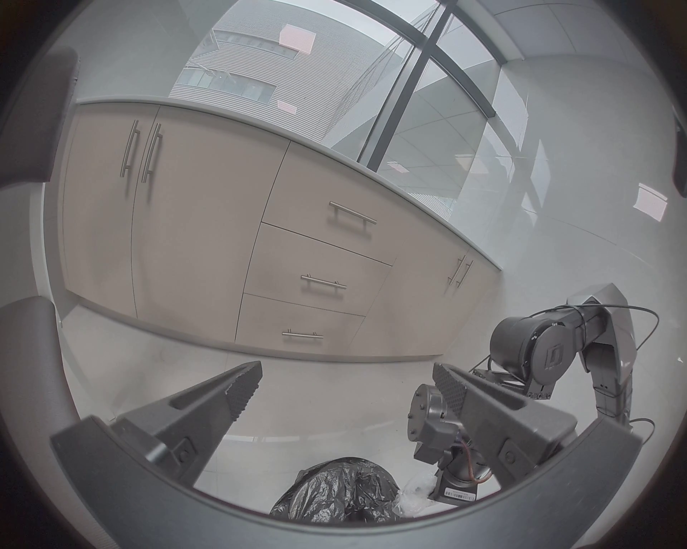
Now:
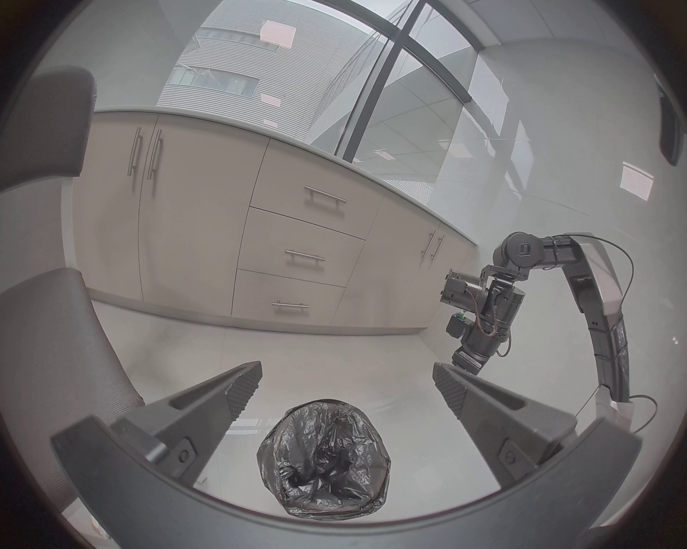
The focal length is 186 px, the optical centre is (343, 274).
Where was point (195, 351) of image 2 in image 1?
[194, 378]
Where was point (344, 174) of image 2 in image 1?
[372, 188]
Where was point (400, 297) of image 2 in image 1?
[421, 325]
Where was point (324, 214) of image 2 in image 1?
[349, 235]
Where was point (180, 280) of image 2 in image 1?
[178, 300]
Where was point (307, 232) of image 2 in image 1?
[328, 255]
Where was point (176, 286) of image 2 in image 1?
[174, 307]
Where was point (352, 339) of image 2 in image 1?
[366, 367]
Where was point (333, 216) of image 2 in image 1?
[359, 238]
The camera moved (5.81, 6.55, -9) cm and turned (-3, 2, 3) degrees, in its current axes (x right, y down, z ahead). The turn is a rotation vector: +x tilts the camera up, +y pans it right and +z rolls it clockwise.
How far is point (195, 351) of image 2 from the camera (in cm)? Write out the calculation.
Same point in image 1: (194, 378)
Lens distortion: too large to triangulate
Depth ≈ 57.1 cm
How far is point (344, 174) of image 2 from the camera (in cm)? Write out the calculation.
Same point in image 1: (372, 188)
Lens distortion: too large to triangulate
Depth ≈ 59.4 cm
